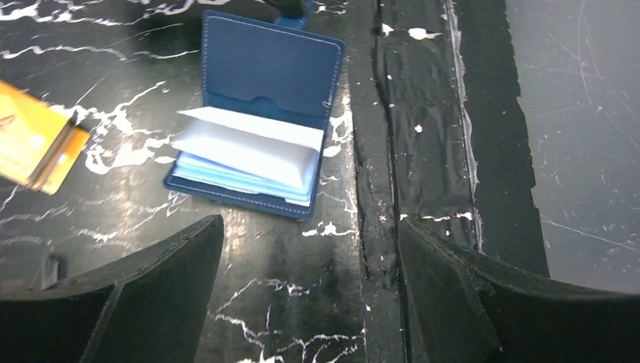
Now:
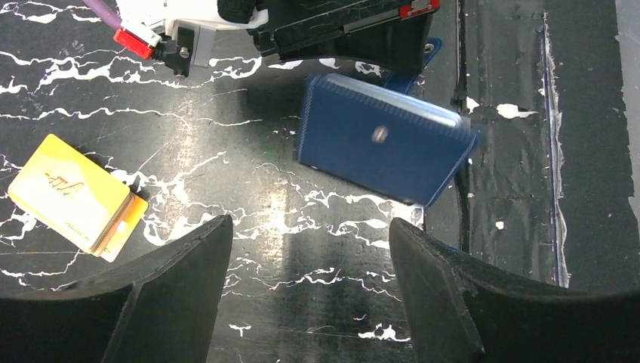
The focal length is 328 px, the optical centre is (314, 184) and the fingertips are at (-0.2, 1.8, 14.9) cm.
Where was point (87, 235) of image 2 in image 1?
[25, 165]
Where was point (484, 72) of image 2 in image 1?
[395, 3]
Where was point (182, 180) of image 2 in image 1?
[123, 110]
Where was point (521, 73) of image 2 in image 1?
[426, 2]
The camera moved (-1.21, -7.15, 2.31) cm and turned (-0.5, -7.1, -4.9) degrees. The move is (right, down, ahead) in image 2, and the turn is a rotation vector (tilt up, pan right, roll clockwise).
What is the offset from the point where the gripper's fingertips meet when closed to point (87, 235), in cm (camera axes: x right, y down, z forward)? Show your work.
Same point in image 1: (25, 165)
Lens distortion: small
Without the rotation = (25, 165) rotated by (0.5, 7.1, 4.9) degrees = (93, 143)
Shift in y = 143 − 235 = -92 px
Pixels from centre = 143 − 184 = -41 px
Depth = (focal length × move down − pixels from centre × move ahead) / shift = (328 × (-7.15) − (-41) × 2.31) / (-92) = (-2345.2 − (-94.71)) / (-92) = -2250.49 / (-92) = 24.5 cm
Right of the camera ≈ -17.1 cm
Down from the camera ≈ 3.9 cm
Offset = (right, down, depth) − fingertips = (-17.1, 3.9, 24.5) − (-0.2, 1.8, 14.9) = (-16.9, 2.1, 9.6) cm
Between the fingers? no
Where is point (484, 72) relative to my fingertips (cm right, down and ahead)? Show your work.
Same point in image 1: (395, 3)
Lens distortion: small
Without the rotation = (395, 3) rotated by (0.5, 7.1, 4.9) degrees = (457, 1)
Shift in y = 1 − 72 = -71 px
Pixels from centre = 1 − 184 = -183 px
Depth = (focal length × move down − pixels from centre × move ahead) / shift = (328 × (-7.15) − (-183) × 2.31) / (-71) = (-2345.2 − (-422.73)) / (-71) = -1922.47 / (-71) = 27.1 cm
Right of the camera ≈ 14.2 cm
Down from the camera ≈ -9.4 cm
Offset = (right, down, depth) − fingertips = (14.2, -9.4, 27.1) − (-0.2, 1.8, 14.9) = (14.4, -11.2, 12.2) cm
Between the fingers? no
